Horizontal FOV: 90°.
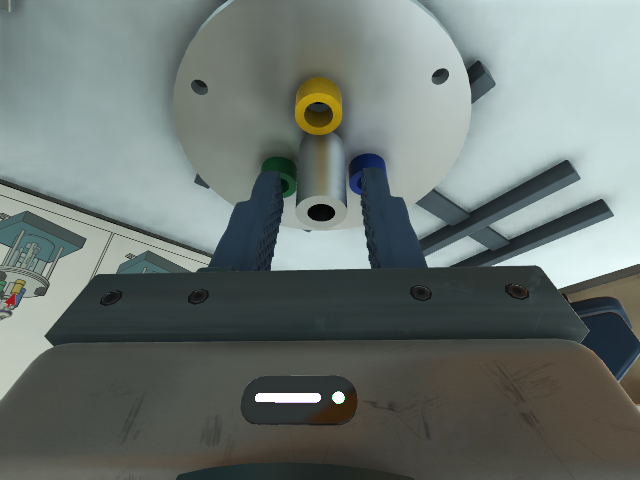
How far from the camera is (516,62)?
0.499 feet

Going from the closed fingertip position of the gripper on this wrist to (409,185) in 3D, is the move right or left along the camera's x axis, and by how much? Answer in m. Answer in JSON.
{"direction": "right", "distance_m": 0.054}

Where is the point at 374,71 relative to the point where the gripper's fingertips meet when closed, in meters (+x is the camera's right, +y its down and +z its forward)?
(0.023, -0.046, -0.024)

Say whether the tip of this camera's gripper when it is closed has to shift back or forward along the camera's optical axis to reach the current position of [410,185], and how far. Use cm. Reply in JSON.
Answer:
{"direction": "forward", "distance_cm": 3.4}

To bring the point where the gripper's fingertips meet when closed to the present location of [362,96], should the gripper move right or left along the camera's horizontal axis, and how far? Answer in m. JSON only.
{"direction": "right", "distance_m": 0.019}

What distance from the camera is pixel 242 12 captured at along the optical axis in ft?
0.394

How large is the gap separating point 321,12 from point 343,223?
0.431ft

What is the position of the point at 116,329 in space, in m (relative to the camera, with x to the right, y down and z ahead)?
(-0.043, 0.019, 0.068)

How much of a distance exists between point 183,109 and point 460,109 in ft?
0.433

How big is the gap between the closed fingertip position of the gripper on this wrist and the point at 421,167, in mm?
63

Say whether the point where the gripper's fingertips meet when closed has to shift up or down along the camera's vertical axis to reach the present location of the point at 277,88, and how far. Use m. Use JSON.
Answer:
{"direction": "up", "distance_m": 0.042}

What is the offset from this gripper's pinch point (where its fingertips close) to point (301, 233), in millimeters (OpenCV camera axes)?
(-16, 21, 108)

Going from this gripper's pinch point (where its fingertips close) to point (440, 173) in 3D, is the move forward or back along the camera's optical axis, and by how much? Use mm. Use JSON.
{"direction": "forward", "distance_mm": 25}

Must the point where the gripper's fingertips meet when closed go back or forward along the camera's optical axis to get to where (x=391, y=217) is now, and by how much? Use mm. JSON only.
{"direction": "back", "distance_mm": 44}

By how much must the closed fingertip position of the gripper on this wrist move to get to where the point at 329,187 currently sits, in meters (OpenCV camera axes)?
(0.003, 0.003, -0.020)

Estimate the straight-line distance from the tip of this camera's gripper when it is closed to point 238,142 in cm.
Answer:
5.1

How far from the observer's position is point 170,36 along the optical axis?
144 millimetres

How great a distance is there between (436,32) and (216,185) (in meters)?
0.138

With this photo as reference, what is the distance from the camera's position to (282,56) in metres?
0.133

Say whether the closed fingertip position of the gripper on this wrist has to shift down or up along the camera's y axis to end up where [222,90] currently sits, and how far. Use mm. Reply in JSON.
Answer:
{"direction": "up", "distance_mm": 41}
